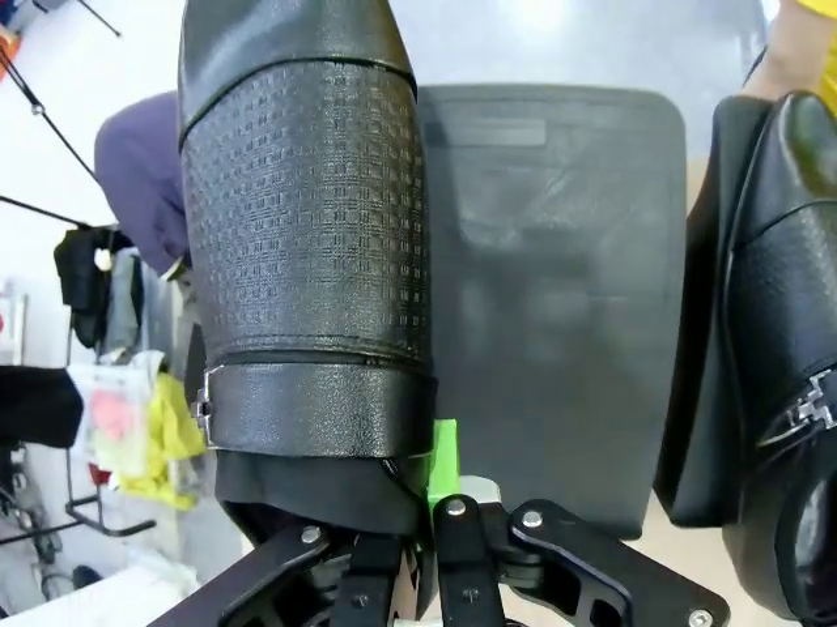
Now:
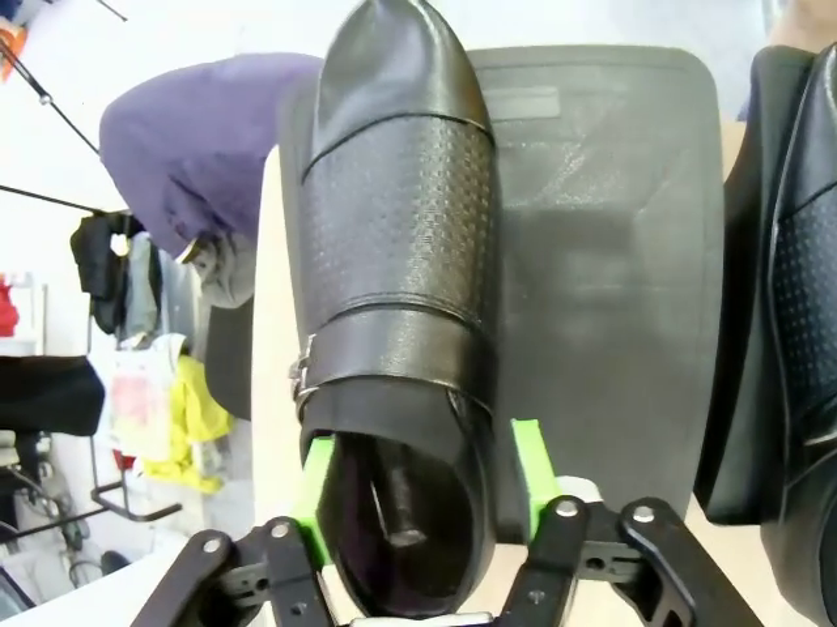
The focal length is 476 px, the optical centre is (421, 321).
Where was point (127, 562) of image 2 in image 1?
[99, 577]
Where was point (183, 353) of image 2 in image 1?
[162, 370]
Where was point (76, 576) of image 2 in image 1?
[48, 589]
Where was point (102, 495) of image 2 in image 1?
[76, 509]
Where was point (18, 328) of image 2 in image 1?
[0, 337]
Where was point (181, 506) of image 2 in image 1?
[155, 522]
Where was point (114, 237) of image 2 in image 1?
[98, 251]
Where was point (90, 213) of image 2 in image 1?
[76, 226]
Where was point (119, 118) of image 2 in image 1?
[117, 134]
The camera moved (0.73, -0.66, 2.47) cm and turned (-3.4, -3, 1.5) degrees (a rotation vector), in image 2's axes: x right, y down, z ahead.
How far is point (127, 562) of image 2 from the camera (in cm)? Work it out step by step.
Match in image 1: (99, 577)
Lens distortion: too large to triangulate
Estimated depth ≈ 166.2 cm
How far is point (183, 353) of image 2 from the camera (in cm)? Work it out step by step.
Match in image 1: (162, 370)
Lens distortion: too large to triangulate
Estimated depth ≈ 135.7 cm
